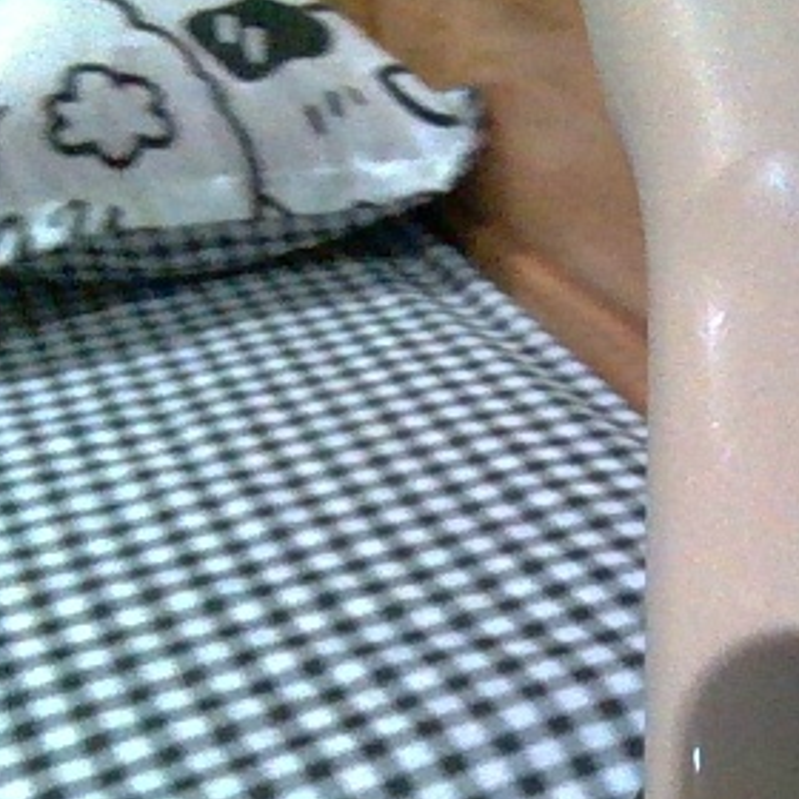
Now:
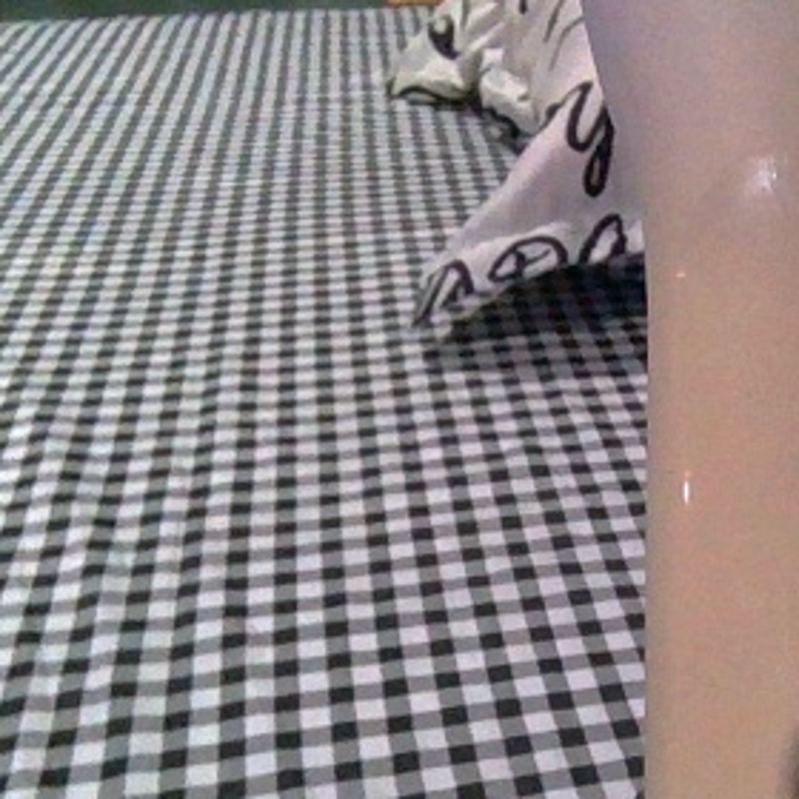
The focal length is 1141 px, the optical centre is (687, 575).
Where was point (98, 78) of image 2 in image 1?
hidden
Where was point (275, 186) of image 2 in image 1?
hidden
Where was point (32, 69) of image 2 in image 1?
hidden
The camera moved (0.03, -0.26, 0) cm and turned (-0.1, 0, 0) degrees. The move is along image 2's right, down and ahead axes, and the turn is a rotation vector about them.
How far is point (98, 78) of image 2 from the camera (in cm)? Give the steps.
Same point in image 1: hidden, so can't triangulate
Estimated depth ≈ 109.4 cm
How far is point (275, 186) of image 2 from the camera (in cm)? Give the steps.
Same point in image 1: hidden, so can't triangulate
Estimated depth ≈ 89.3 cm
